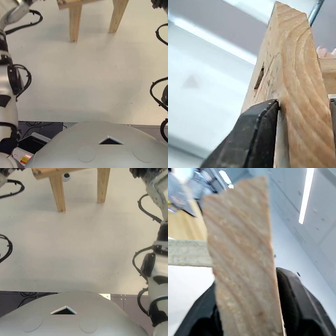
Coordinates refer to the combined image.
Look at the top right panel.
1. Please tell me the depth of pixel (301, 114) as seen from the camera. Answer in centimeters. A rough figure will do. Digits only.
9
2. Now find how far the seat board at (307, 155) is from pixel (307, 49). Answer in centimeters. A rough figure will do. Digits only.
7
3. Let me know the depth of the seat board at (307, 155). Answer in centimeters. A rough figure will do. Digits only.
8
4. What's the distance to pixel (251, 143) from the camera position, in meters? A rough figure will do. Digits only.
0.06
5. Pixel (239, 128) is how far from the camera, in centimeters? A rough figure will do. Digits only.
7
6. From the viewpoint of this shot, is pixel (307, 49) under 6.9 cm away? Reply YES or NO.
NO
